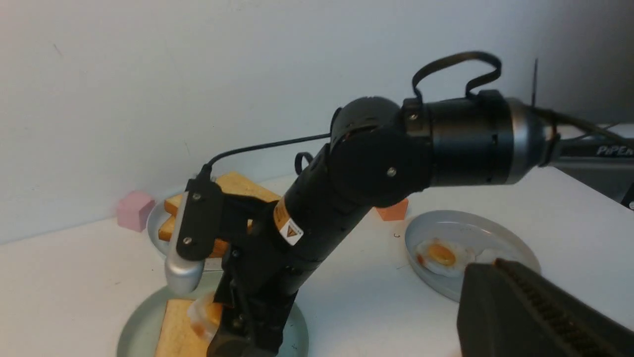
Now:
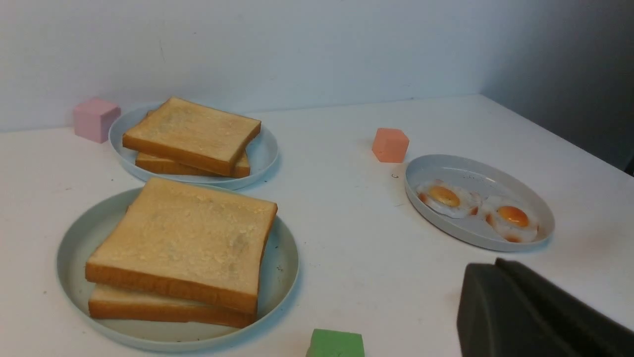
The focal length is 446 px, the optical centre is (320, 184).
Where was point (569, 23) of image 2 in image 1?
[565, 53]
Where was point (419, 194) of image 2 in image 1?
[417, 256]
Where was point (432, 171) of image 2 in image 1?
[431, 227]
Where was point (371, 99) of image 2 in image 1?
hidden
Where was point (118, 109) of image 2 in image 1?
[152, 201]
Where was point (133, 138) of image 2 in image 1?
[167, 232]
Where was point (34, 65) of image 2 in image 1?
[81, 175]
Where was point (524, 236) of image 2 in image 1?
hidden
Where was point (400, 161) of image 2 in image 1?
[402, 218]
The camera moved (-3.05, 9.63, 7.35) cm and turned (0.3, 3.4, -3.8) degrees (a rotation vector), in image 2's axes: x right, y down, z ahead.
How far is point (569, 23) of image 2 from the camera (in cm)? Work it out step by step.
In image 1: (565, 53)
Lens distortion: small
Without the rotation = (565, 53) rotated by (-0.3, -3.4, 3.8) degrees = (539, 75)
Shift in y = 75 - 23 = 52 px
Pixels from centre = 75 - 184 = -109 px
Depth = (focal length · move down - pixels from centre · move ahead) / shift = (446 · 9.63 - (-109) · 7.35) / 52 = (4294.98 - (-801.15)) / 52 = 5096.13 / 52 = 98.0 cm
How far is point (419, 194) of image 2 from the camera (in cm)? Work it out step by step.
In image 1: (417, 256)
Lens distortion: small
Without the rotation = (417, 256) rotated by (-0.3, -3.4, 3.8) degrees = (385, 263)
Shift in y = 263 - 194 = 69 px
Pixels from centre = 263 - 184 = 79 px
Depth = (focal length · move down - pixels from centre · move ahead) / shift = (446 · 9.63 - 79 · 7.35) / 69 = (4294.98 - 580.65) / 69 = 3714.33 / 69 = 53.8 cm
